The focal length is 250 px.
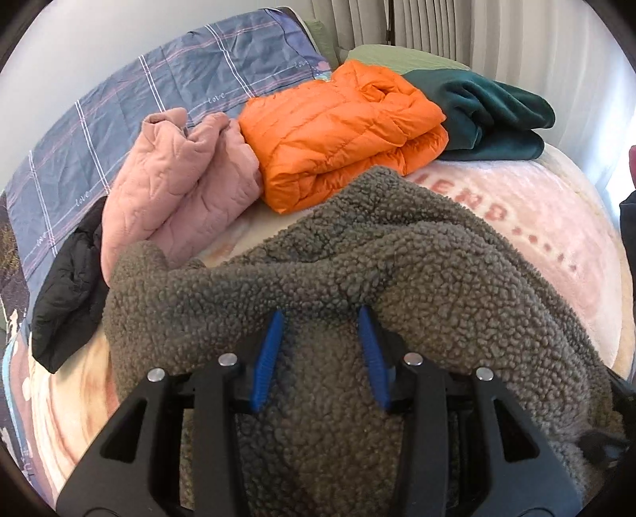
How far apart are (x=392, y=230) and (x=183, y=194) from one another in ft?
0.639

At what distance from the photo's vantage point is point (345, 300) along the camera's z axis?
0.126m

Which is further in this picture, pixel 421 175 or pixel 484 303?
pixel 421 175

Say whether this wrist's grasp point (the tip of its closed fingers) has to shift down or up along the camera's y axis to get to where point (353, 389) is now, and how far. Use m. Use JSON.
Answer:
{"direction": "down", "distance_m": 0.028}

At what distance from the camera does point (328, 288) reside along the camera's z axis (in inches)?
5.03

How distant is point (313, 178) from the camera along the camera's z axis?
23.1 cm

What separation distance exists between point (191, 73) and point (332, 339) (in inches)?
39.36

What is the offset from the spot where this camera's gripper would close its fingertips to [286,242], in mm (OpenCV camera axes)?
(-21, -42, 29)

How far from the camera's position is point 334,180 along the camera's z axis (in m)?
0.236

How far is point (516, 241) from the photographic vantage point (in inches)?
6.94

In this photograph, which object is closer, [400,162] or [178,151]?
[178,151]

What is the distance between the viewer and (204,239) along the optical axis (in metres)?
0.237

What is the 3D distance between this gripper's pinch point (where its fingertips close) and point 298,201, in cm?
13.8

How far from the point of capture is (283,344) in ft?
0.387

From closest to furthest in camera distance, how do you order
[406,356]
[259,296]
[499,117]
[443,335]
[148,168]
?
[406,356], [443,335], [259,296], [148,168], [499,117]

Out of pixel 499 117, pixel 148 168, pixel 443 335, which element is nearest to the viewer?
pixel 443 335

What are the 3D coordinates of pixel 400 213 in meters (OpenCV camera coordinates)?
(0.053, -0.026, 0.150)

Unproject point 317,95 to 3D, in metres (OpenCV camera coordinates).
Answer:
(0.000, -0.220, 0.289)

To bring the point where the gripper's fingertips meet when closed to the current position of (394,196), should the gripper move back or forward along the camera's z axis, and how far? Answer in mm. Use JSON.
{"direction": "forward", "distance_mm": 22}

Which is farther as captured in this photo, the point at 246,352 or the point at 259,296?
the point at 259,296

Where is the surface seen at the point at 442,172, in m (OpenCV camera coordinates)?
(0.147, -0.096, 0.250)

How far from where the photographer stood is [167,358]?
97 millimetres

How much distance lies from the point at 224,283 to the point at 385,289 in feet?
0.281

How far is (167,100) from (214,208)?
0.772 meters

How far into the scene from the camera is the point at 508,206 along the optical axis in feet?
0.665

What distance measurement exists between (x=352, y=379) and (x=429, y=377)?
1.80 inches

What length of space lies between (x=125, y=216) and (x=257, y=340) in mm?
212
